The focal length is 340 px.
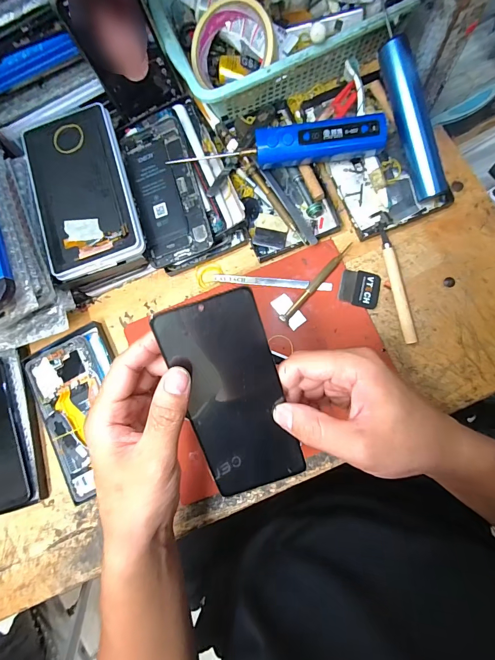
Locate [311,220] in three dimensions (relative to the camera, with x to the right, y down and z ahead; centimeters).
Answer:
(7.1, -12.3, 38.4)

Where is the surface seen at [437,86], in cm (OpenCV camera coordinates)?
(18.9, -24.2, 34.3)

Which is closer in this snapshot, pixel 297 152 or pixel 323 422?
pixel 323 422

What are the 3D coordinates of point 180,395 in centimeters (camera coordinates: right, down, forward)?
(-4.3, 4.2, 22.2)

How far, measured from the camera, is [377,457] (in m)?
0.213

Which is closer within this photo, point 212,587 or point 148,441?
point 148,441

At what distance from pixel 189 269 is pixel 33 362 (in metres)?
0.205

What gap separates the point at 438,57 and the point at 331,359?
298mm

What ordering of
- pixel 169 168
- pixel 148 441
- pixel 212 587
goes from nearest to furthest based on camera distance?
pixel 148 441 → pixel 169 168 → pixel 212 587

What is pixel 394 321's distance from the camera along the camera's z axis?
0.361m

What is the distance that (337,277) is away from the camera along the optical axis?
1.218 feet

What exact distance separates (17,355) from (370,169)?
0.450 meters

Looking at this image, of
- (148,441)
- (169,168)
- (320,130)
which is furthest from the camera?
(169,168)

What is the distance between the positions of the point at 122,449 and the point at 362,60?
1.559 ft

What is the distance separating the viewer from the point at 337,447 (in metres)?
0.219

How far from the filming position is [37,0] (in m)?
0.295

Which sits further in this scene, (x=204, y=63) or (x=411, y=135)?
(x=204, y=63)

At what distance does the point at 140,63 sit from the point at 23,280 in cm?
25.4

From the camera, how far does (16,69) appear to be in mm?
335

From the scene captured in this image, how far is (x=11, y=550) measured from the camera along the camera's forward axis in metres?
0.372

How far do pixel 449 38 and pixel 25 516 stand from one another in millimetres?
619

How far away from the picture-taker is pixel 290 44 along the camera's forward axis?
375mm

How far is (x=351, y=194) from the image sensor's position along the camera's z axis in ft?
1.257
